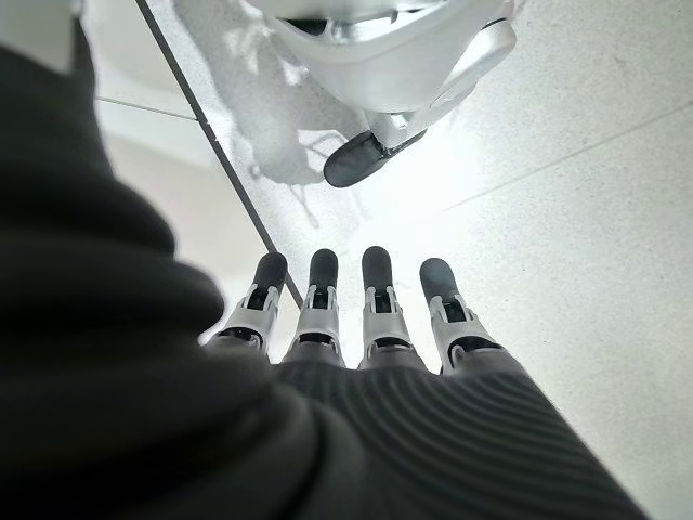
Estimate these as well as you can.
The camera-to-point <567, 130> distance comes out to 20 inches.
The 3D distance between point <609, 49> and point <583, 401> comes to 24 inches.
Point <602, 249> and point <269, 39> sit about 25 inches from each other.
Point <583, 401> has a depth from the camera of 24 inches.
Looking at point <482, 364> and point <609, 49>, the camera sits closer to point <482, 364>.
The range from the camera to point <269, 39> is 20 inches.
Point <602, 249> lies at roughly 21 inches from the camera.
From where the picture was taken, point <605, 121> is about 20 inches away.
